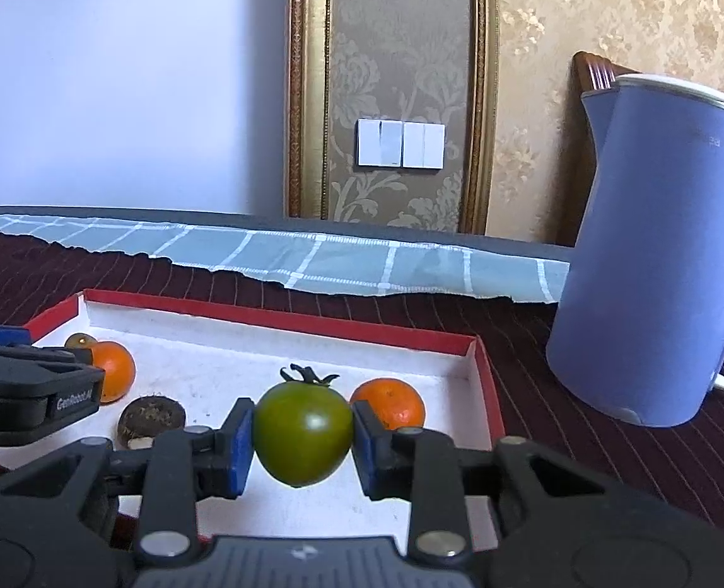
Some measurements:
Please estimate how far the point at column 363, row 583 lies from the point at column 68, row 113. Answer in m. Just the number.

1.088

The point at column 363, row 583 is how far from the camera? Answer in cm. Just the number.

5.0

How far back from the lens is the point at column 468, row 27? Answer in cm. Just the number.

81.0

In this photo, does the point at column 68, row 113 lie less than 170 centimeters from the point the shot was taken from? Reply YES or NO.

YES

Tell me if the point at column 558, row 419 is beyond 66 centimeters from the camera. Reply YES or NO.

NO

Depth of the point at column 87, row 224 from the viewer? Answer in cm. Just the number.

62.5

